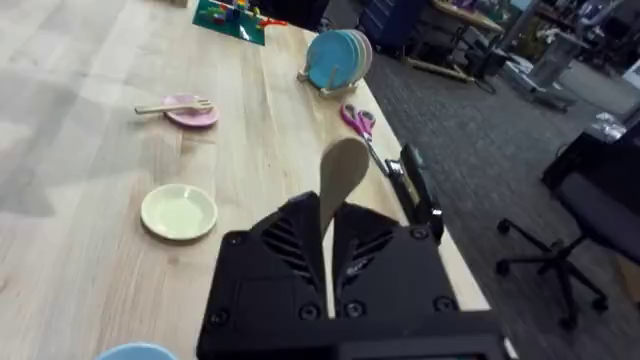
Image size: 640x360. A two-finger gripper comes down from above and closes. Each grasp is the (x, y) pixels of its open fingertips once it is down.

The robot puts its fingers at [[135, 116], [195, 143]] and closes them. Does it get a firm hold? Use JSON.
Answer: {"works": false, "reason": "slips"}

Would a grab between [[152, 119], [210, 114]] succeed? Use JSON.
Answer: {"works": false, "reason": "too_narrow"}

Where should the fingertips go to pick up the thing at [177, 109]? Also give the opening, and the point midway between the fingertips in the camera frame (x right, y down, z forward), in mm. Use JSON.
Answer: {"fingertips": [[158, 101], [212, 129]], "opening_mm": 90, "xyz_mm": [-204, -88, 538]}

